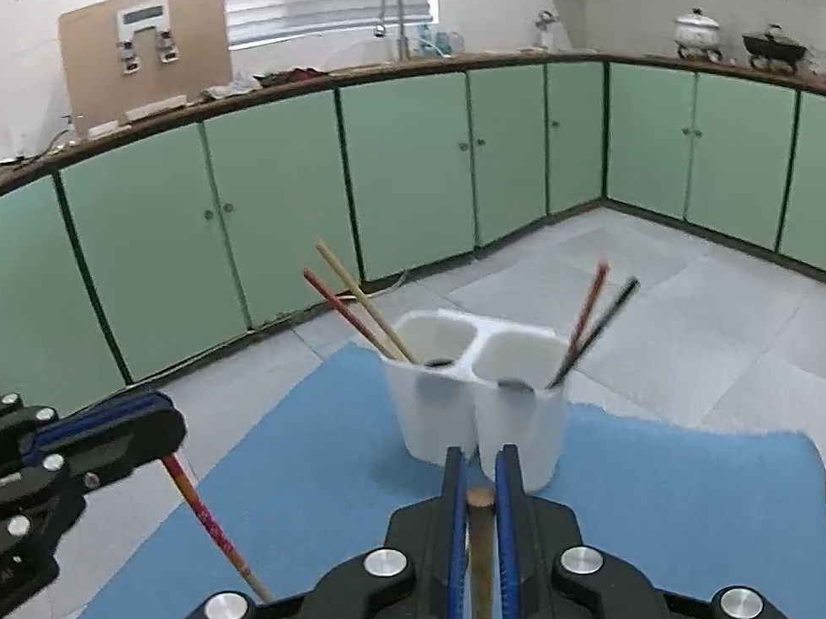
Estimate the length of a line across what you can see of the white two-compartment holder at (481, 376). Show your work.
Actual size ~ 14.6 cm
Edge pixels: (387, 380), (566, 416)
Size in the image = sqrt((566 - 387)**2 + (416 - 380)**2) = 183 px
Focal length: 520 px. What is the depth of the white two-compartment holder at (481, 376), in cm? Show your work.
Depth = focal length * actual size / size in the image = 520 * 14.6 / 183 = 41.5 cm
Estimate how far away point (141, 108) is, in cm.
121.0
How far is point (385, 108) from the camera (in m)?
1.563
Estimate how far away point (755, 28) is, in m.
1.984
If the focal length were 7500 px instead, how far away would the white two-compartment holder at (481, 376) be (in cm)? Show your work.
Depth = focal length * actual size / size in the image = 7500 * 14.6 / 183 = 598.4 cm
